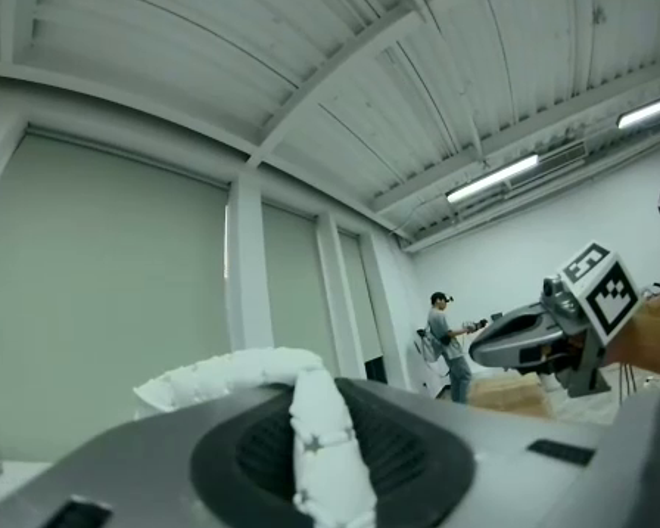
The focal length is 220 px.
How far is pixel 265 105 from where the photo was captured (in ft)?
4.63

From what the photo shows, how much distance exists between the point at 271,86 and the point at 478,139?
6.115 ft

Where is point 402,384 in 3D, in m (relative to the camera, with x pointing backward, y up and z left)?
(-2.385, -1.430, -0.869)

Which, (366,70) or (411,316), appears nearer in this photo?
(366,70)

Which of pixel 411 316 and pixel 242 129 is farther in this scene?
pixel 411 316

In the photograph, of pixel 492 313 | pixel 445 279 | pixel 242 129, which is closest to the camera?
pixel 242 129

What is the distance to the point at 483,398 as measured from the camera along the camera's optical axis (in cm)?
122.2

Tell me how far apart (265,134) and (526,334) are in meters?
1.82

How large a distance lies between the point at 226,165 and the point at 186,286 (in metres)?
0.93

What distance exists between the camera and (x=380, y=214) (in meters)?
2.99

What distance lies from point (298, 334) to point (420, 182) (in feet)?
7.19

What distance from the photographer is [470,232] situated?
3.44 metres

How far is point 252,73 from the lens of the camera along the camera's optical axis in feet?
3.77

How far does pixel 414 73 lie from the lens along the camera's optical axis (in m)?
1.33

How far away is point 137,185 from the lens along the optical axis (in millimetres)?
1105

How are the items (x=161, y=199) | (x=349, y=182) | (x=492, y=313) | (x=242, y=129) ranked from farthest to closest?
(x=492, y=313), (x=349, y=182), (x=242, y=129), (x=161, y=199)

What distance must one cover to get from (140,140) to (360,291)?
252.5 cm

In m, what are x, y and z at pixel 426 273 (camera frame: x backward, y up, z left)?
(-3.853, -0.170, -1.751)

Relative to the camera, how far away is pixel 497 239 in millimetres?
3130

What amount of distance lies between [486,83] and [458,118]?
437 mm

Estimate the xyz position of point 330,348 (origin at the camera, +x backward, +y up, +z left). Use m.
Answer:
(-1.942, -0.771, -0.007)

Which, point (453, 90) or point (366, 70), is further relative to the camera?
point (453, 90)

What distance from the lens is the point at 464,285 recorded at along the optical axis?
3.38 meters
